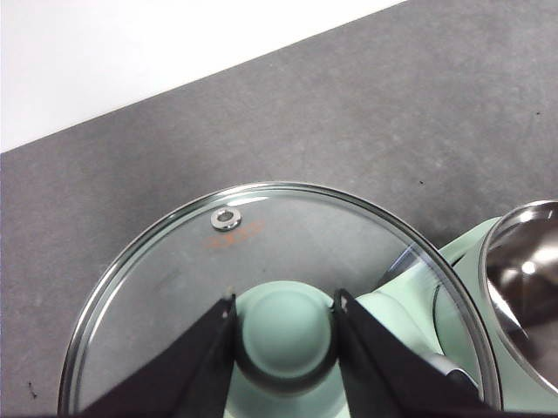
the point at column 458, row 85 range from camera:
22 in
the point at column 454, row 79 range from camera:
23 in
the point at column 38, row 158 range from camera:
18 in
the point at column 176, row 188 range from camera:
18 in
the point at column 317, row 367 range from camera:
4 in
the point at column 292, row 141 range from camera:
20 in
